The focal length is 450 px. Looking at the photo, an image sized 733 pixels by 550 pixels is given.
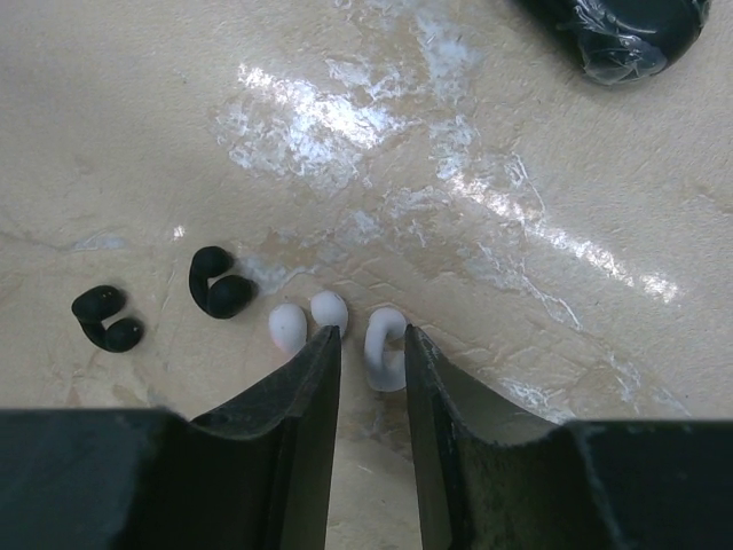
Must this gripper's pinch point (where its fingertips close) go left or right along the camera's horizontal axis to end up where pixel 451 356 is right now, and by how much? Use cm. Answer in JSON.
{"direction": "right", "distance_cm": 2.8}

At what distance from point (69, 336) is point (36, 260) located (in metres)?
0.03

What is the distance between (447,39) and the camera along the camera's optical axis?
15.2 centimetres

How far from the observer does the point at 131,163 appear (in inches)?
6.86

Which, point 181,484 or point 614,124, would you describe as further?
point 614,124

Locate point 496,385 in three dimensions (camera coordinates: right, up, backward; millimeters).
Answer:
(42, -36, -158)

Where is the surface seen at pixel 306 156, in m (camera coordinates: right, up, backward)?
(-0.025, 0.045, -0.163)

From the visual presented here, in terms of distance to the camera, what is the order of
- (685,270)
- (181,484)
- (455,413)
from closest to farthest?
(181,484)
(455,413)
(685,270)

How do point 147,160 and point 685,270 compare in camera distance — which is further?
point 147,160

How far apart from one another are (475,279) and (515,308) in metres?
0.02

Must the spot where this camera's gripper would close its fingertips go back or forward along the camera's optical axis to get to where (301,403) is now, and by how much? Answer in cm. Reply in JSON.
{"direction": "back", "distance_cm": 6.7}

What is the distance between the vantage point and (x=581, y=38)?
0.422 feet

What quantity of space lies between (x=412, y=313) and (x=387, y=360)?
1.9 centimetres

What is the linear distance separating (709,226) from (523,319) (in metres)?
0.07

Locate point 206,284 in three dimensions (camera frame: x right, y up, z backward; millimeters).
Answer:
(-63, -1, -169)

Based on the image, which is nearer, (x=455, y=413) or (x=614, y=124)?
(x=455, y=413)

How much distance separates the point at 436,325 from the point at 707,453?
0.13 metres

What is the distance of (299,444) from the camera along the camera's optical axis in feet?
0.23

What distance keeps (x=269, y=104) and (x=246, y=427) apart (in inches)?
5.12

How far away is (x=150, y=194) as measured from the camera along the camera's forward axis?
0.17m

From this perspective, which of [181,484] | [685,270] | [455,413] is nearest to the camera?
[181,484]

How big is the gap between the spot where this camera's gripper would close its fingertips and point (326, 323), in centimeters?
1.9

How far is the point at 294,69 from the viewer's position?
6.35 inches

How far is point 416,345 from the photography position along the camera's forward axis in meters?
0.12

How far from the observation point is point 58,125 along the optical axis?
178 millimetres

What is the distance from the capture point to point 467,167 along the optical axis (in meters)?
0.15

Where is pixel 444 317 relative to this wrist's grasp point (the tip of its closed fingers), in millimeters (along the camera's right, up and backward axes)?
(26, 5, -9)
